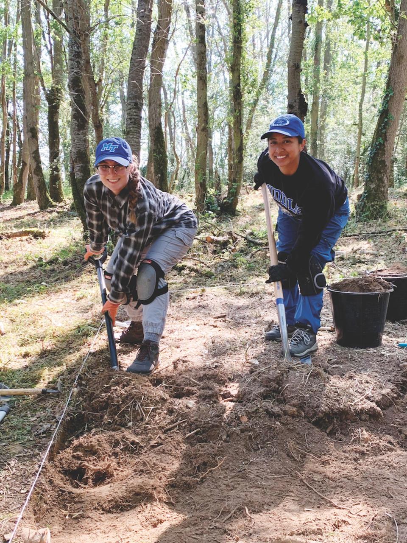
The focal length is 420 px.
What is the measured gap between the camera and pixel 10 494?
7.25 ft

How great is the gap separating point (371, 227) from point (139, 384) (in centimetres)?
731

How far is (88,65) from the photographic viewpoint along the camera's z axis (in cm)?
764

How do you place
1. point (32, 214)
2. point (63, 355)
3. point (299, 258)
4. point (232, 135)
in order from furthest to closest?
point (232, 135)
point (32, 214)
point (63, 355)
point (299, 258)

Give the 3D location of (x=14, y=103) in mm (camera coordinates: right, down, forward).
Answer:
(-9491, -8407, 21078)

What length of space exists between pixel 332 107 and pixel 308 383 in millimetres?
29294

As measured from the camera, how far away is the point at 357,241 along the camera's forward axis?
805cm

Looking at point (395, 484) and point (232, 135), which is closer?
point (395, 484)

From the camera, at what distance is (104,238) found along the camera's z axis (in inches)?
149

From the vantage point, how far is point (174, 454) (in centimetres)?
251

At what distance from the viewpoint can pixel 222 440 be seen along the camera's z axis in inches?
101

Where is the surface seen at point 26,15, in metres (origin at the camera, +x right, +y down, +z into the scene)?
(-5.20, -7.53, 12.39)

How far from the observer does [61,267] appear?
291 inches

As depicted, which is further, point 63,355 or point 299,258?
point 63,355

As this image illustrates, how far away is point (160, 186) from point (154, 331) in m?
7.00

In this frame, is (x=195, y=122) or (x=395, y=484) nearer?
(x=395, y=484)

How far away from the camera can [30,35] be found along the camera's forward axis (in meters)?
12.5

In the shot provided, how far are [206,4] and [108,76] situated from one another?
3680 millimetres

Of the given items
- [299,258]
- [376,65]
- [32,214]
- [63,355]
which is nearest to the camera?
[299,258]

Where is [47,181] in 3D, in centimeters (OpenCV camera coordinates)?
(-1201, -692, 3231)

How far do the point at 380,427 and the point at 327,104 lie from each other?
87.5ft

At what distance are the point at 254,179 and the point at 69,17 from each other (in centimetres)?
561

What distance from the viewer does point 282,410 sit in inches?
107
